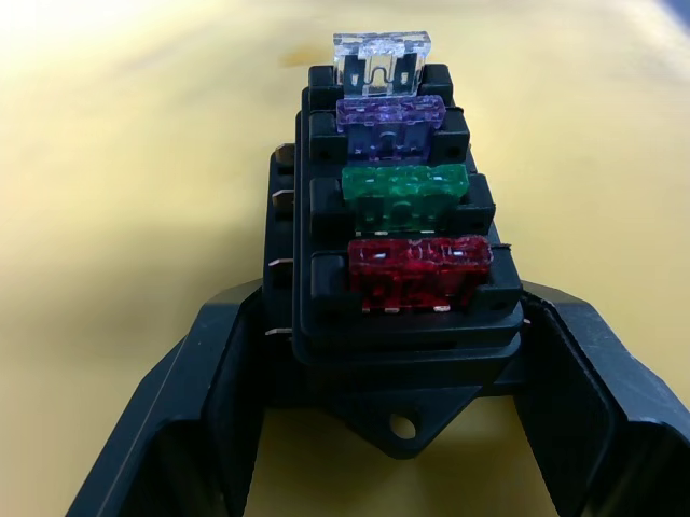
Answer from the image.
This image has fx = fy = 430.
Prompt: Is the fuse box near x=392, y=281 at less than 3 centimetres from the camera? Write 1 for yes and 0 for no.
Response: 0

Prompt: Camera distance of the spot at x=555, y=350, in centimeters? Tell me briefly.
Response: 7.2 centimetres, roughly.

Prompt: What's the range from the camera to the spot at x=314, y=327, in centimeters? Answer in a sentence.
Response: The camera is 6.8 centimetres from the spot at x=314, y=327.

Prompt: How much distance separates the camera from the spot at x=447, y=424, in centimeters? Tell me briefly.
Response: 8.1 centimetres, roughly.

